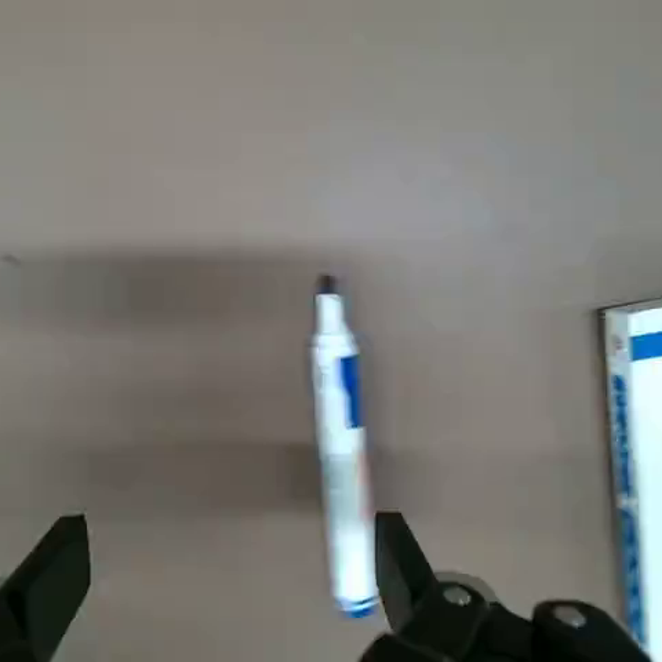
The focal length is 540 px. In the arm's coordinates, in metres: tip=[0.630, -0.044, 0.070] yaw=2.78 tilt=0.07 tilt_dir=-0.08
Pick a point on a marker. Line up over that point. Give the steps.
Marker: pixel (335, 350)
Spot straight below the gripper: (254, 445)
Offset right in the image ≈ 0.033 m
Offset up in the image ≈ 0.041 m
Image right, in the arm's axes = (cos(yaw), sin(yaw)) = (cos(2.78), sin(2.78)) = (-0.935, 0.354)
Image up, in the arm's axes = (-sin(yaw), cos(yaw)) = (-0.354, -0.935)
Move = offset right × image right + offset up × image up = 0.033 × (-0.935, 0.354) + 0.041 × (-0.354, -0.935) = (-0.045, -0.027) m
Goal = tip + move = (0.630, -0.044) + (-0.045, -0.027) = (0.585, -0.071) m
Length of the move = √((-0.045)² + (-0.027)²) = 0.052 m
Lined up before the move (within 0.02 m)? 0.052 ≥ 0.02, so no
